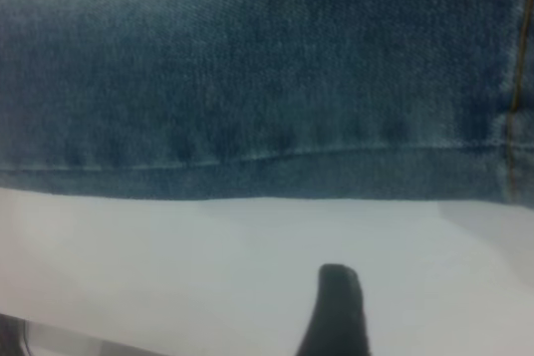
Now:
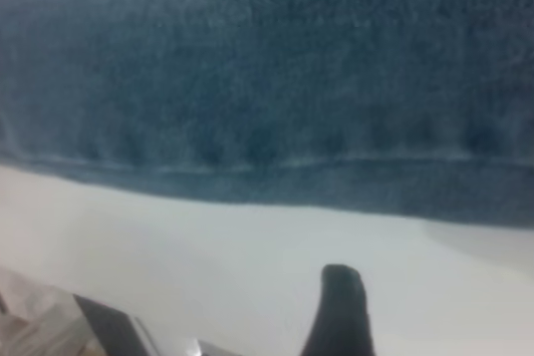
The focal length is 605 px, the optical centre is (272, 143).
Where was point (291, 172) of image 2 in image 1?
[250, 165]
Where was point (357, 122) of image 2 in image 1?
[304, 122]
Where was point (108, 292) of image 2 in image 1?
[65, 302]
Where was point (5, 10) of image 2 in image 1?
[11, 34]
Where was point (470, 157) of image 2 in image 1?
[386, 145]
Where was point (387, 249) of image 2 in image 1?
[323, 231]
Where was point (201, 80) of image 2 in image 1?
[182, 90]
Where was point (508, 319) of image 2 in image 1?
[414, 281]
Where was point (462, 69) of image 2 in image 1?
[380, 79]
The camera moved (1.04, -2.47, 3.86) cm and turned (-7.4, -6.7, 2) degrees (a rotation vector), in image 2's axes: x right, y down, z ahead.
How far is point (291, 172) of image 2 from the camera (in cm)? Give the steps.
Same point in image 1: (250, 165)
Lens distortion: small
Corrected for the turn = (250, 165) rotated by (7.4, 6.7, -2) degrees = (320, 86)
Shift in y = 86 - 172 = -86 px
Pixels from centre = 86 - 143 = -57 px
Depth = (focal length × move down - pixels from centre × move ahead) / shift = (605 × (-2.47) - (-57) × 3.86) / (-86) = (-1494.35 - (-220.02)) / (-86) = -1274.33 / (-86) = 14.8 cm
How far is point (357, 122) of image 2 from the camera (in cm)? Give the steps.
Same point in image 1: (304, 122)
Lens distortion: small
Corrected for the turn = (304, 122) rotated by (7.4, 6.7, -2) degrees = (375, 40)
Shift in y = 40 - 122 = -82 px
Pixels from centre = 40 - 143 = -103 px
Depth = (focal length × move down - pixels from centre × move ahead) / shift = (605 × (-2.47) - (-103) × 3.86) / (-82) = (-1494.35 - (-397.58)) / (-82) = -1096.77 / (-82) = 13.4 cm
